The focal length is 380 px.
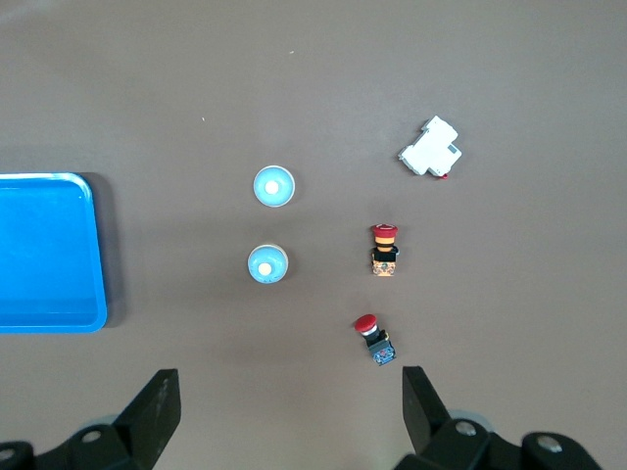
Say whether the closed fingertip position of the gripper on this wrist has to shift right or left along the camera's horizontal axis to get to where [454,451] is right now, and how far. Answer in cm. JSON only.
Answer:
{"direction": "right", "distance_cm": 4.6}

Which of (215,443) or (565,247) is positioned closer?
(565,247)

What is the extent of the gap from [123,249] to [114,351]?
0.615 feet

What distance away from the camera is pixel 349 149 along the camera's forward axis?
1.912 ft

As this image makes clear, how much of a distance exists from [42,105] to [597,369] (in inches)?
39.29

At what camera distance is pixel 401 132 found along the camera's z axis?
0.57 metres

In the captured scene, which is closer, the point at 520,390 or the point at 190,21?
the point at 190,21

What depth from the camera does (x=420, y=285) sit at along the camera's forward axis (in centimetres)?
61.6

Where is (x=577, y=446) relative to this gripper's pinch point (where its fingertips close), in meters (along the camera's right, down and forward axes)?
(0.077, -0.007, -0.069)

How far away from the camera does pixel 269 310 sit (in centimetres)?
63.6

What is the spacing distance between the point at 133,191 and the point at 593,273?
749 mm

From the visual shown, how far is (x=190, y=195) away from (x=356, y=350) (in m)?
0.37

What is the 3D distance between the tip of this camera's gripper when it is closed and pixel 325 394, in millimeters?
541

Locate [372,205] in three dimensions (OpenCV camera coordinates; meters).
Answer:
(0.089, -0.049, 0.597)

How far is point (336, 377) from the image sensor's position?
0.65 metres

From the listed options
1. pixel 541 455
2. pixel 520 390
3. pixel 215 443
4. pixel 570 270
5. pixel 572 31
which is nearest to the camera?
pixel 541 455

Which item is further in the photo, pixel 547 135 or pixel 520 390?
pixel 520 390

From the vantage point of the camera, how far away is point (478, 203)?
589 mm

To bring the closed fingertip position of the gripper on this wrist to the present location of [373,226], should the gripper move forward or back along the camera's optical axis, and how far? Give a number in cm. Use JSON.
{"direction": "forward", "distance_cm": 43.9}

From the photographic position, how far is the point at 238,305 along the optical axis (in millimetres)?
636

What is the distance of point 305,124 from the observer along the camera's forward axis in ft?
1.90

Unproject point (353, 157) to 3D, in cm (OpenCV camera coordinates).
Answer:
(5.8, -12.2, 58.5)

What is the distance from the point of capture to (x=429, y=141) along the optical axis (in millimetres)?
544

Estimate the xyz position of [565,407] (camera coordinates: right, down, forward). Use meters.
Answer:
(0.429, 0.294, 0.644)

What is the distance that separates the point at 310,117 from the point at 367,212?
0.17 meters

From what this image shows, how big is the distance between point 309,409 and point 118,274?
15.87 inches

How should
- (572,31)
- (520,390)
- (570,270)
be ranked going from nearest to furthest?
(572,31)
(570,270)
(520,390)
